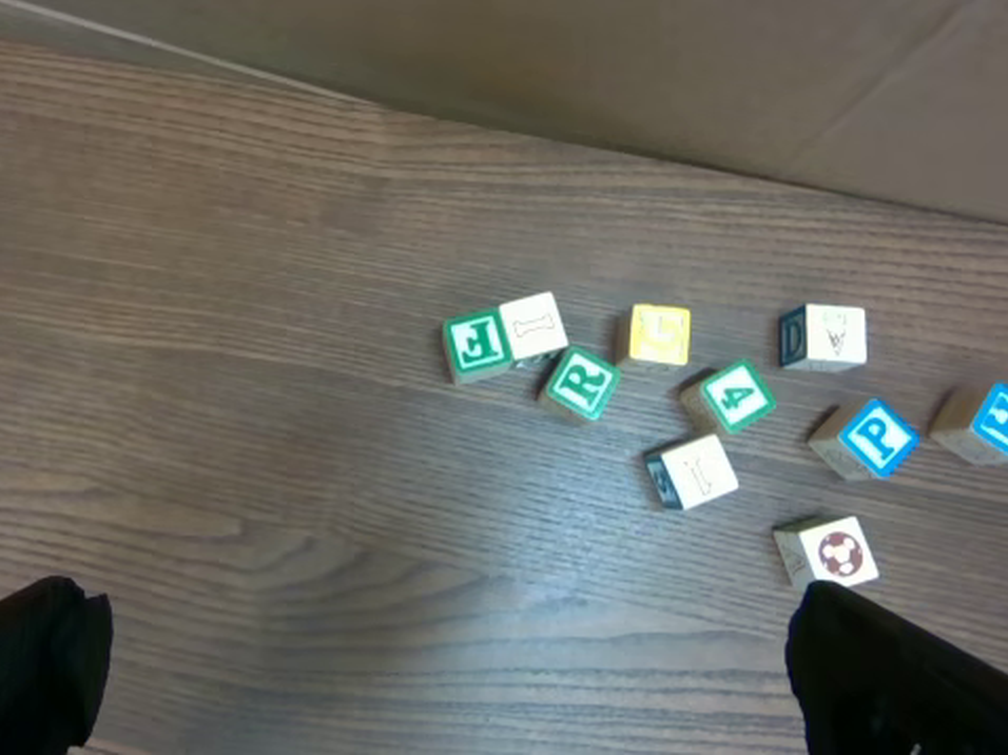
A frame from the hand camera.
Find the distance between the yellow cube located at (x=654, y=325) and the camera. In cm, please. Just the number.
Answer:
35.6
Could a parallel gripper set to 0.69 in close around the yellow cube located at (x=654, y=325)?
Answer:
No.
